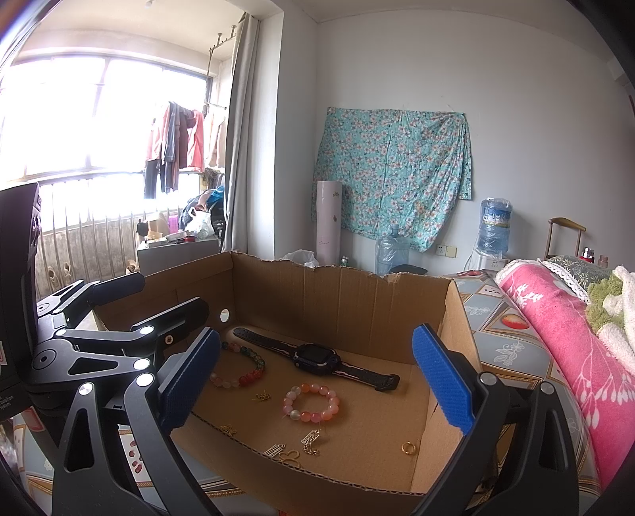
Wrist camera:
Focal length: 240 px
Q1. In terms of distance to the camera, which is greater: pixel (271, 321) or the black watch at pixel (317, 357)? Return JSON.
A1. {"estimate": "pixel (271, 321)"}

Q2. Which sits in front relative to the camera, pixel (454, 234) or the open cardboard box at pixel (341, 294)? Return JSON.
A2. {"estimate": "open cardboard box at pixel (341, 294)"}

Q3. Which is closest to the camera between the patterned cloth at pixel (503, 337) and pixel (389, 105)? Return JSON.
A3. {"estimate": "patterned cloth at pixel (503, 337)"}

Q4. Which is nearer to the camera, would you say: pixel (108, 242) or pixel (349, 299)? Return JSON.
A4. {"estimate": "pixel (349, 299)"}

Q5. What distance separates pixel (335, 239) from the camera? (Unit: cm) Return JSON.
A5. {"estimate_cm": 248.1}

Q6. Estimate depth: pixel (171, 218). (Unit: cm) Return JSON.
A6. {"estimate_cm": 186.4}

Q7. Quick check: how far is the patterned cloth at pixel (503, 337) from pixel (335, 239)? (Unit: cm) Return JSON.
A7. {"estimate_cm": 220.6}

